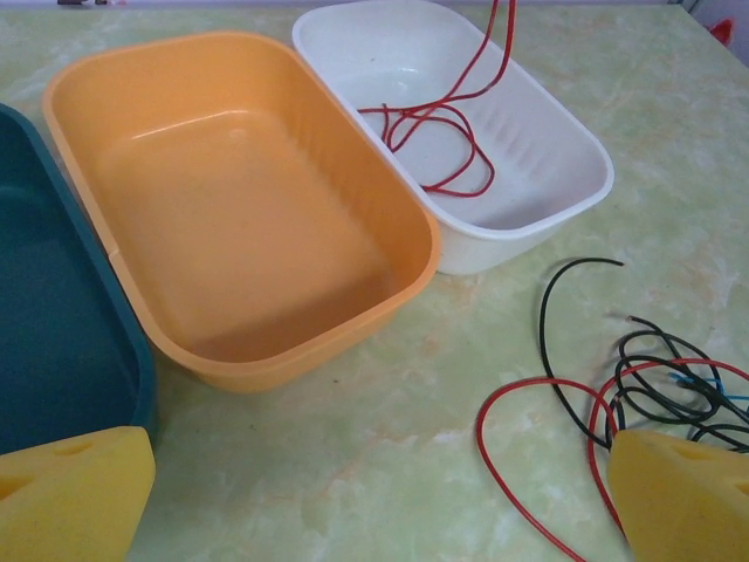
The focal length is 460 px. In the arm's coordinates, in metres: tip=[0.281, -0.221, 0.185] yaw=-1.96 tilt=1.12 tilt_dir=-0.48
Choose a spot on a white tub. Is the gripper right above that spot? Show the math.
White tub: pixel (527, 240)
Where the gripper would land: (317, 521)
Error right in the picture ~ 0.117 m
Error up in the picture ~ 0.163 m
Picture right, in the arm's axes = (cos(yaw), sin(yaw)) = (cos(-1.96), sin(-1.96)) = (-0.379, -0.925)
Picture up, in the arm's axes = (-sin(yaw), cos(yaw)) = (0.925, -0.379)
Move = error right * picture right + error up * picture up = 0.117 * (-0.379, -0.925) + 0.163 * (0.925, -0.379) = (0.106, -0.170) m
Goal = tip + move = (0.281, -0.221) + (0.106, -0.170) = (0.387, -0.391) m
Distance to move = sqrt(0.106**2 + (-0.170)**2) = 0.200 m
Lined up (within 0.02 m)? 0.200 >= 0.02, so no
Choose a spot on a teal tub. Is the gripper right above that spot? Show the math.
Teal tub: pixel (59, 340)
Where the gripper would land: (317, 521)
Error right in the picture ~ -0.152 m
Error up in the picture ~ 0.083 m
Picture right, in the arm's axes = (cos(yaw), sin(yaw)) = (cos(-1.96), sin(-1.96)) = (-0.379, -0.925)
Picture up, in the arm's axes = (-sin(yaw), cos(yaw)) = (0.925, -0.379)
Move = error right * picture right + error up * picture up = -0.152 * (-0.379, -0.925) + 0.083 * (0.925, -0.379) = (0.134, 0.109) m
Goal = tip + move = (0.281, -0.221) + (0.134, 0.109) = (0.415, -0.112) m
Distance to move = sqrt(0.134**2 + 0.109**2) = 0.173 m
Lined up (within 0.02 m)? 0.173 >= 0.02, so no
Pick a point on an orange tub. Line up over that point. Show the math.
Orange tub: pixel (235, 199)
Where the gripper would land: (317, 521)
Error right in the picture ~ -0.077 m
Error up in the picture ~ 0.200 m
Picture right, in the arm's axes = (cos(yaw), sin(yaw)) = (cos(-1.96), sin(-1.96)) = (-0.379, -0.925)
Picture up, in the arm's axes = (-sin(yaw), cos(yaw)) = (0.925, -0.379)
Move = error right * picture right + error up * picture up = -0.077 * (-0.379, -0.925) + 0.200 * (0.925, -0.379) = (0.214, -0.005) m
Goal = tip + move = (0.281, -0.221) + (0.214, -0.005) = (0.495, -0.226) m
Distance to move = sqrt(0.214**2 + (-0.005)**2) = 0.214 m
Lined up to begin with (within 0.02 m)? 0.214 >= 0.02, so no
